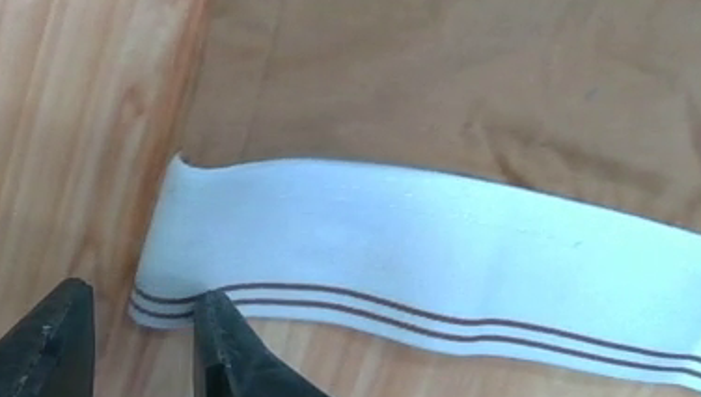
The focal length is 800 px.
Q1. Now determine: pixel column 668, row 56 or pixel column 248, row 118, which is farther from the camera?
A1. Pixel column 668, row 56

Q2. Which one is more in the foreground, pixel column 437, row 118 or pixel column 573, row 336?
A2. Pixel column 437, row 118

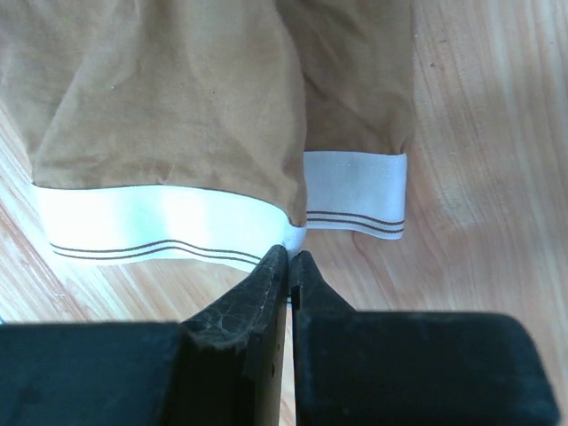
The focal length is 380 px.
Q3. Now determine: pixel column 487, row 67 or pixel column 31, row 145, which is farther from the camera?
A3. Pixel column 31, row 145

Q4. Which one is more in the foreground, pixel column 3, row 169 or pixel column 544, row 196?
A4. Pixel column 544, row 196

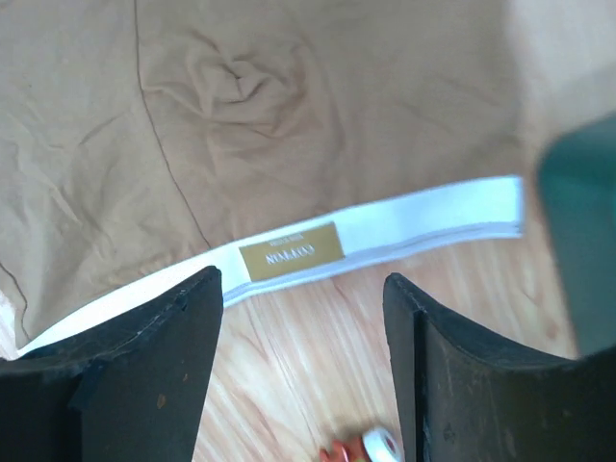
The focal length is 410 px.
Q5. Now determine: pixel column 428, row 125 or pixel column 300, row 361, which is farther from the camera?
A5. Pixel column 300, row 361

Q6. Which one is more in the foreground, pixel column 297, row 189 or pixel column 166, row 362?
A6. Pixel column 166, row 362

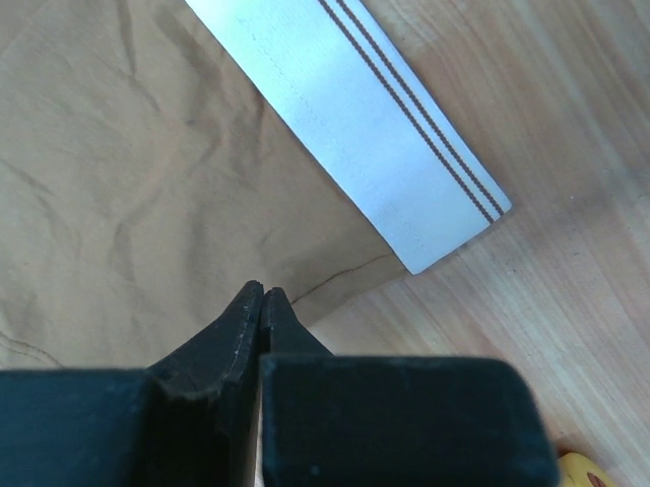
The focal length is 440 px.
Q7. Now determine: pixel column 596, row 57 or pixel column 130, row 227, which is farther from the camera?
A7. Pixel column 130, row 227

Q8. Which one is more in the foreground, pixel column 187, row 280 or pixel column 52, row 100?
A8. Pixel column 52, row 100

